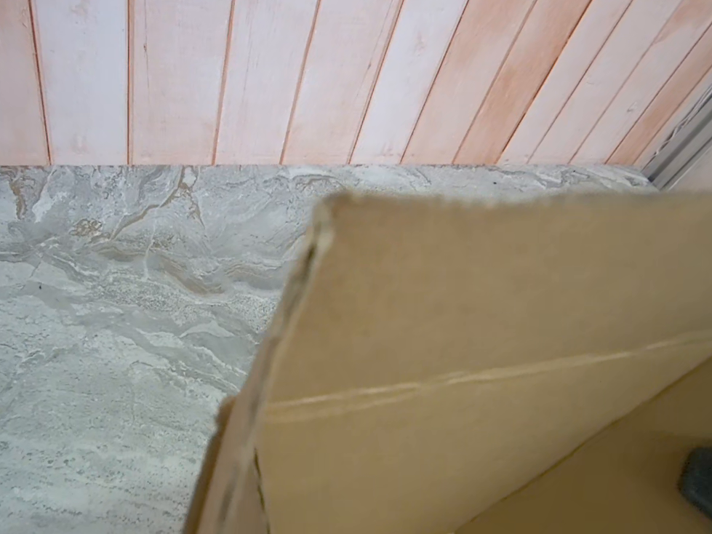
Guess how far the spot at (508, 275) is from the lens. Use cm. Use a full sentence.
The distance between the lens and the spot at (508, 275) is 7.2 cm.
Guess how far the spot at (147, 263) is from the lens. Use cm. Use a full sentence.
The distance between the lens and the spot at (147, 263) is 35.2 cm.
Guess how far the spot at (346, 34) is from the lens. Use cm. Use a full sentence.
The distance between the lens and the spot at (346, 34) is 45.1 cm.
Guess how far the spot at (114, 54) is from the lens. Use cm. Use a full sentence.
The distance between the lens and the spot at (114, 54) is 36.8 cm.
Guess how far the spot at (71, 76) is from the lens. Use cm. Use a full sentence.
The distance between the lens and the spot at (71, 76) is 36.1 cm.
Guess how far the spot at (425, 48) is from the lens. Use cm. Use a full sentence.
The distance between the lens and the spot at (425, 48) is 49.7 cm.
